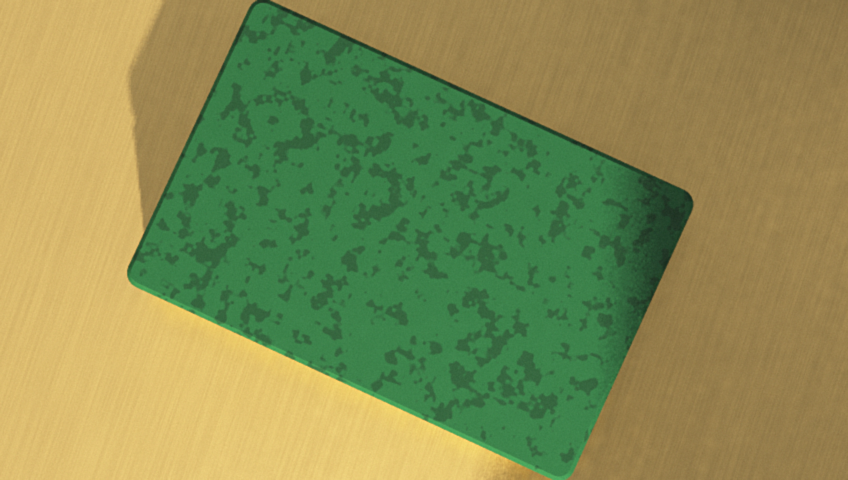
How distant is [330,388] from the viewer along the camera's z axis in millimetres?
397

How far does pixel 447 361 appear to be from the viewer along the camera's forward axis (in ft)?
1.205

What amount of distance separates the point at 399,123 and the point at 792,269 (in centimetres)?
9.8

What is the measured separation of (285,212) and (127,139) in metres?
0.052

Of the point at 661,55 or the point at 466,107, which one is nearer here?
the point at 466,107

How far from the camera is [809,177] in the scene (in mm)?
398

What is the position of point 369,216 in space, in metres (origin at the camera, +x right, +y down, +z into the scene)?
(-0.011, -0.005, 0.369)

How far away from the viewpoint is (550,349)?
367 mm

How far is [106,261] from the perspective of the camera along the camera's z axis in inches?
15.66

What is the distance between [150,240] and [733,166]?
0.132 meters

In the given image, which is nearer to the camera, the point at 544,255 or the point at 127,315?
the point at 544,255

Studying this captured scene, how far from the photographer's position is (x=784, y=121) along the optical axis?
0.399 metres

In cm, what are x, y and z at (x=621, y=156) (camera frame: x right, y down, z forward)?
(4.5, -1.9, 39.9)

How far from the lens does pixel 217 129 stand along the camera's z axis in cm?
36.9

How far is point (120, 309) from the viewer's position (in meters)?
0.397

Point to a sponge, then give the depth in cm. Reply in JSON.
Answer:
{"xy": [410, 239], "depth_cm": 36.8}

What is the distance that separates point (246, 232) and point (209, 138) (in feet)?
0.070
